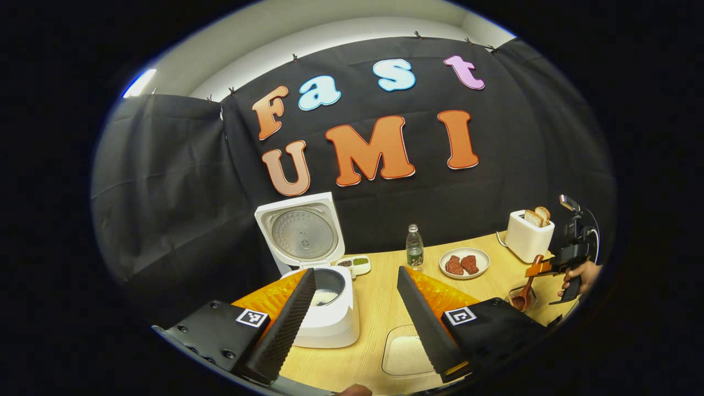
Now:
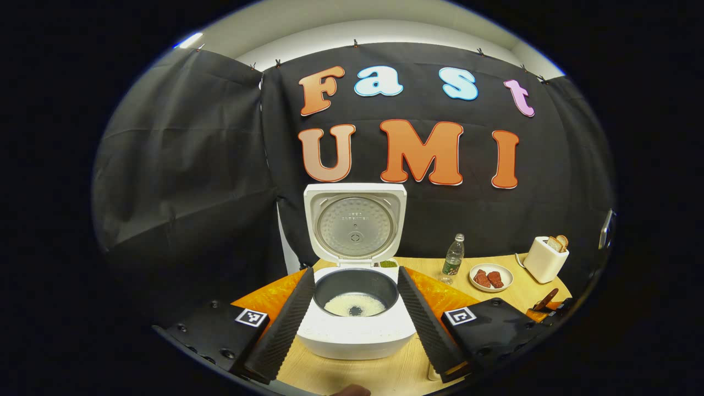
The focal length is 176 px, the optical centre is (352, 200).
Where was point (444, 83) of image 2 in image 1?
[379, 78]
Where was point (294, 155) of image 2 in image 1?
[264, 176]
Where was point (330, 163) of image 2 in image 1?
[293, 178]
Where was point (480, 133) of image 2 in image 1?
[424, 119]
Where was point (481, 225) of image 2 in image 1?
[448, 209]
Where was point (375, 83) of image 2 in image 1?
[315, 95]
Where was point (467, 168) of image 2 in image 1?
[418, 157]
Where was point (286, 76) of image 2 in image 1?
[240, 104]
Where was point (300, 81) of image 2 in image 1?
[253, 107]
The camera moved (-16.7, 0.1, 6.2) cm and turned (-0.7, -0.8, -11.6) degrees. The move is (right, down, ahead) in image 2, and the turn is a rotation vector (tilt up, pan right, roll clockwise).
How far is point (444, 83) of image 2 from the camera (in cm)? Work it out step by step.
In image 1: (379, 78)
Lens distortion: too large to triangulate
Depth ≈ 55.7 cm
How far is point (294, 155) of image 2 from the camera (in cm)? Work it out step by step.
In image 1: (264, 176)
Lens distortion: too large to triangulate
Depth ≈ 97.5 cm
